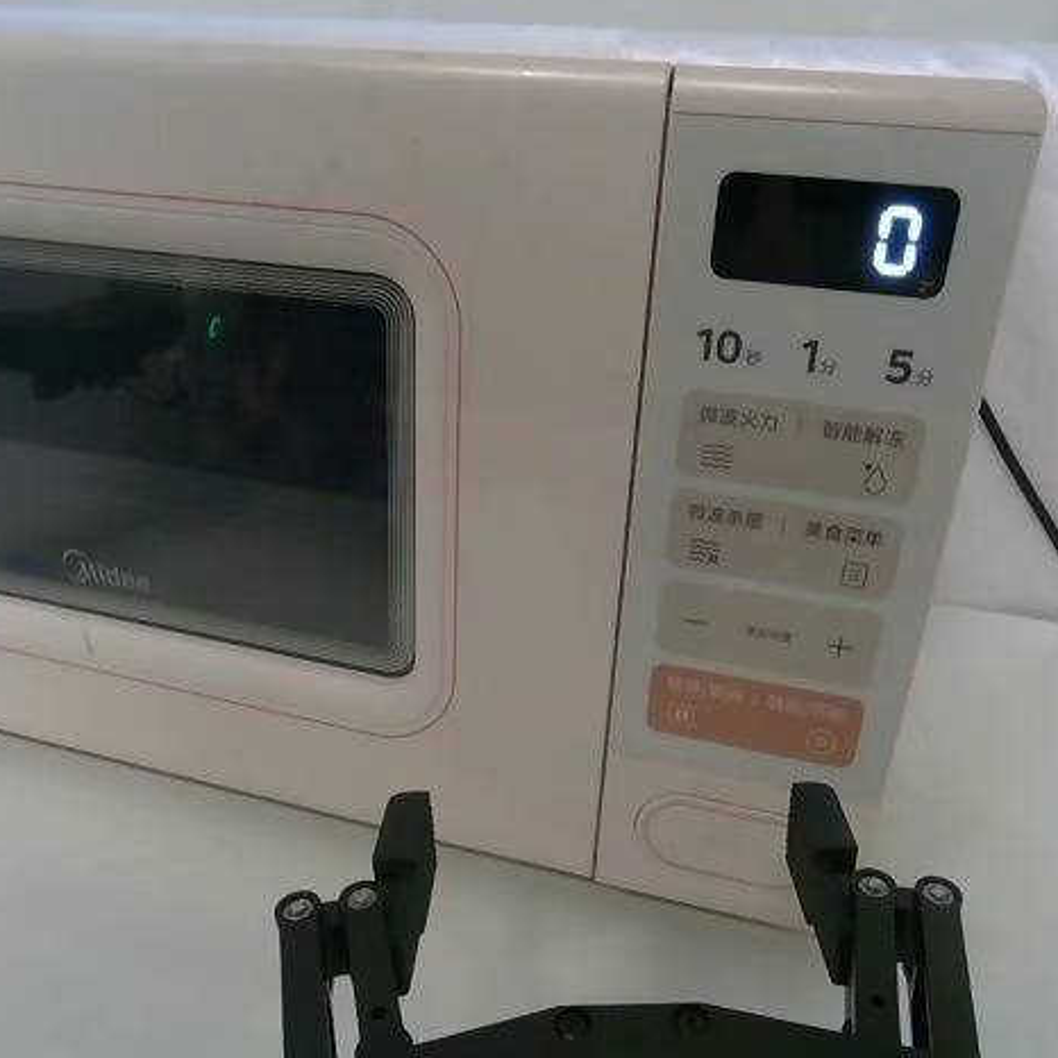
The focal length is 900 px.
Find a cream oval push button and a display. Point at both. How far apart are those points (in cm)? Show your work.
Cream oval push button: at (748, 439), depth ≈ 22.6 cm
Display: at (788, 230), depth ≈ 20.6 cm
Offset in the image plane ≈ 4.7 cm
Depth offset = 22.6 - 20.6 = 2.0 cm
Total distance = sqrt(offset in the image plane^2 + depth offset^2) = sqrt(4.7^2 + 2.0^2) = 5.1 cm
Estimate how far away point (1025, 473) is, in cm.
49.8
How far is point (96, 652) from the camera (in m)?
0.313
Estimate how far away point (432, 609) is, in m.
0.271
